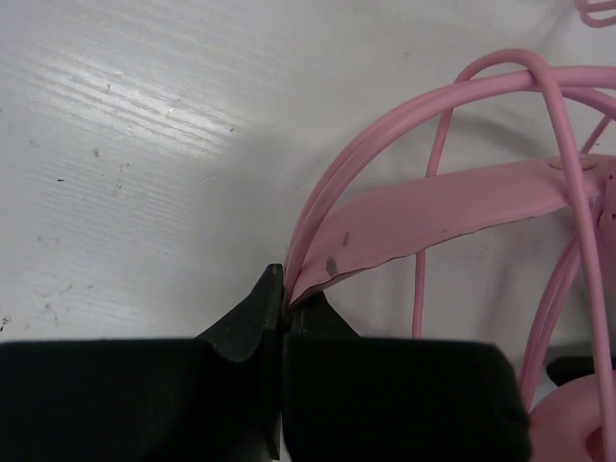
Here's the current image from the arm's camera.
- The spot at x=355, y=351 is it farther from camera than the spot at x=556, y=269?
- Nope.
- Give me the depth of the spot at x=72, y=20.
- 0.153 m.
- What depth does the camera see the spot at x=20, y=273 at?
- 0.166 m.
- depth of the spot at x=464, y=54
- 0.185 m.
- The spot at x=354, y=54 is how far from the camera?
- 0.176 m.
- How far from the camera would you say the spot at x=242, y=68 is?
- 0.168 m.
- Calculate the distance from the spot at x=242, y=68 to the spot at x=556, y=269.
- 0.204 m.
